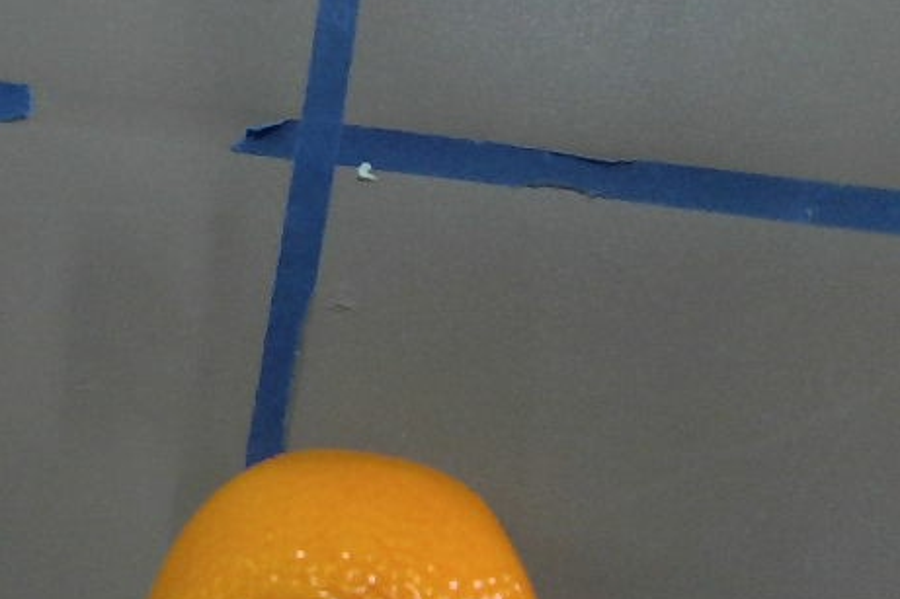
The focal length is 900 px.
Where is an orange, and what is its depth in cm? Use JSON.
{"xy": [321, 543], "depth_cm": 15.7}
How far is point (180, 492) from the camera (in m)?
0.207
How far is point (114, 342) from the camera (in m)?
0.213
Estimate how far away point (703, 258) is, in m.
0.203
